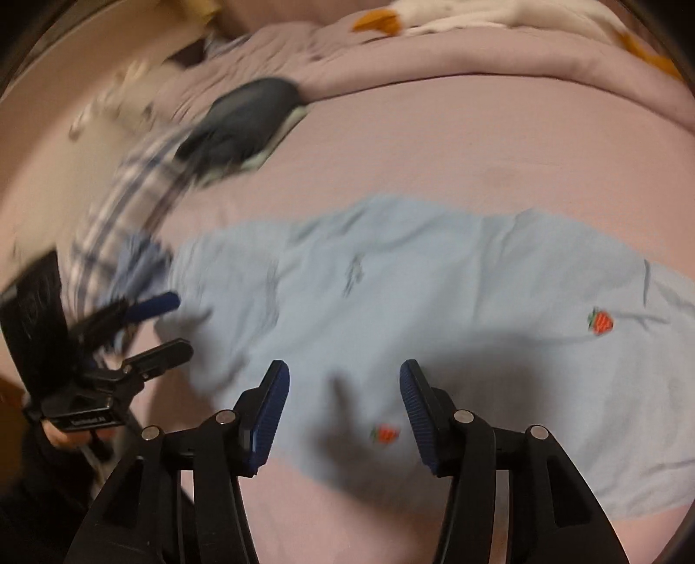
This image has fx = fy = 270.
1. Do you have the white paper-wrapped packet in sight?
No
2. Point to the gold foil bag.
Can't see any gold foil bag
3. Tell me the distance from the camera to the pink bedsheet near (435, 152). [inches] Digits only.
9
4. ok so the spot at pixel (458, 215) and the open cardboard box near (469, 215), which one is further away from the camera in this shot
Not in the image
